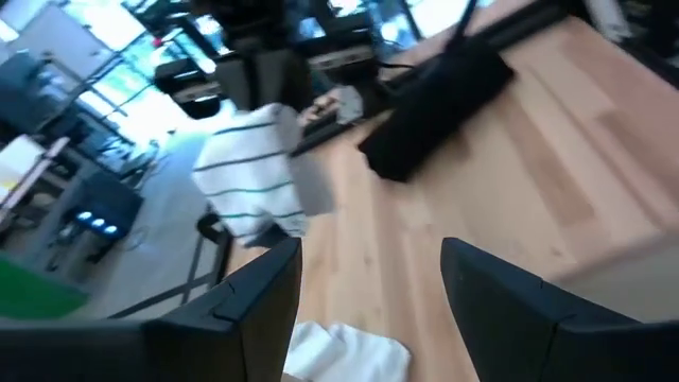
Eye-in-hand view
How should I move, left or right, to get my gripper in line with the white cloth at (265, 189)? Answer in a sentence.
I'm going with left.
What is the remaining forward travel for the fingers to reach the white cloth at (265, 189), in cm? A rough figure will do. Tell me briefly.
Something like 10 centimetres.
